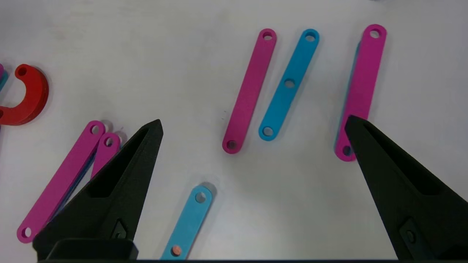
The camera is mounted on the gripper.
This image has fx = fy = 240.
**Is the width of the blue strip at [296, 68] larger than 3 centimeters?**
No

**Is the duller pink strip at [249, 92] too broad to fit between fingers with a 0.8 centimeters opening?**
Yes

